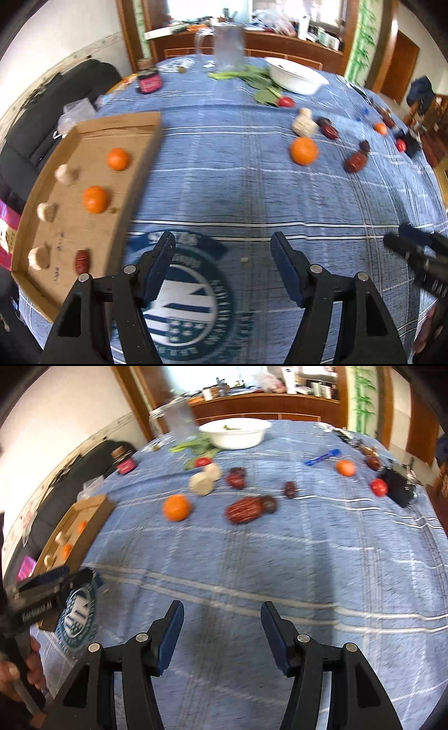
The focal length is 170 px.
- Give me the depth of the spot at pixel (224, 703). (in mm) Just the number.
= 103
- Find the depth of the spot at pixel (89, 560). (in mm) Just the number.
= 243
- How much is the distance from the loose orange at (177, 508) to the white bowl at (235, 433), in mm? Just the number.
= 196
- Is the large wrinkled date at (245, 510) less than 80 millimeters out from the lens? Yes or no?
= No.
- How far is the white bowl at (235, 433) from where the picture was taken, in mm? Just the number.
= 259
- Which would the camera see as farther away: the loose orange at (177, 508) or the spot at pixel (332, 632)?
= loose orange at (177, 508)
- whether the spot at pixel (285, 473) is farther from the viewer than the spot at pixel (232, 707)
Yes or no?
= Yes.
